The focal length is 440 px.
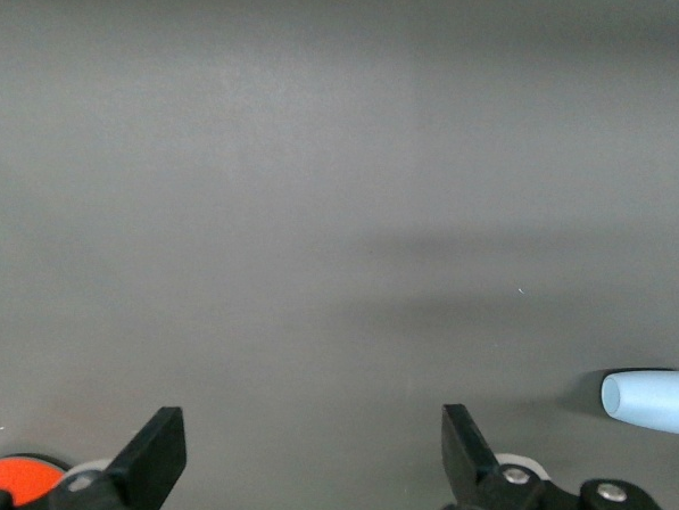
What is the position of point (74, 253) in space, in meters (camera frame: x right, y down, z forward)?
(-0.327, -0.002, 0.543)

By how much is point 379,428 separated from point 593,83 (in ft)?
1.607

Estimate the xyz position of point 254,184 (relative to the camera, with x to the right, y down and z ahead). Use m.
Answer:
(-0.100, -0.082, 0.519)

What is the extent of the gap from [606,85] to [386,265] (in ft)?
1.035

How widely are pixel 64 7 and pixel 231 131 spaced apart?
0.217 meters

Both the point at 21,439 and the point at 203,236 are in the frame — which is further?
the point at 21,439

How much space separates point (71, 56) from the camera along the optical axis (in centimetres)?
49.3

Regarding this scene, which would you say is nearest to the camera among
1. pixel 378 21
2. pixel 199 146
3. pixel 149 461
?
pixel 149 461

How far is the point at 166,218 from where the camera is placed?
53.1 centimetres

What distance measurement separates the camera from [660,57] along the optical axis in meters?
0.478

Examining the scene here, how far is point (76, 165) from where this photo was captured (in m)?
0.519

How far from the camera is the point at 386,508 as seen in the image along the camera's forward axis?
24.20 inches

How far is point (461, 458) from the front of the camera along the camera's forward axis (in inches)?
4.90

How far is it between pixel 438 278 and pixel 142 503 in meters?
0.454

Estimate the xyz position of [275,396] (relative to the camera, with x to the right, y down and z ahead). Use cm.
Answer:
(-8.4, 18.8, 58.0)

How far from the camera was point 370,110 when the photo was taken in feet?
1.634

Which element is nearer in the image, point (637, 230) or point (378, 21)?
point (378, 21)

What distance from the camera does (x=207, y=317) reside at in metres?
0.557

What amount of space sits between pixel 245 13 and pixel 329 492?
61.7 cm

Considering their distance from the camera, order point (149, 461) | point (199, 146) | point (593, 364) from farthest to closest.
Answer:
1. point (593, 364)
2. point (199, 146)
3. point (149, 461)

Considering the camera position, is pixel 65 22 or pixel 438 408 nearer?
pixel 65 22

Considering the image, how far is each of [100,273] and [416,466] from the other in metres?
0.488

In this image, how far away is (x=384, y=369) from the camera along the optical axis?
56.6cm
